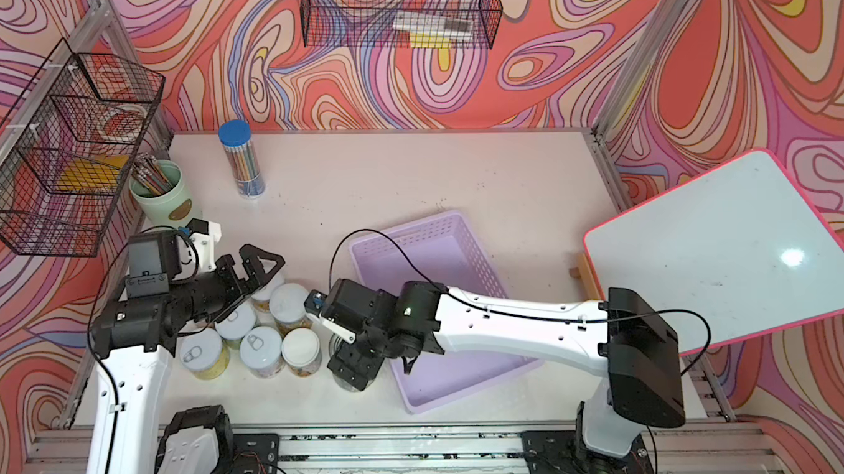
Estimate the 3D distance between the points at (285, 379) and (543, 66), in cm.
91.1
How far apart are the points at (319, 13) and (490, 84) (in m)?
0.461
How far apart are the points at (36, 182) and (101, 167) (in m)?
0.115
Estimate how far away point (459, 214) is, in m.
0.969
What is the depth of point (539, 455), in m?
0.747
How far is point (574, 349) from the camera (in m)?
0.452
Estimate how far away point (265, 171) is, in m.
1.156
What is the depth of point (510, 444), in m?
0.791
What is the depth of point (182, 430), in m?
0.640
